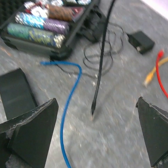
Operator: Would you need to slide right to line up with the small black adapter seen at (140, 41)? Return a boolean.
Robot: true
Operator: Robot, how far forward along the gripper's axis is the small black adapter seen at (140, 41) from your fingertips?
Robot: 30.2 centimetres
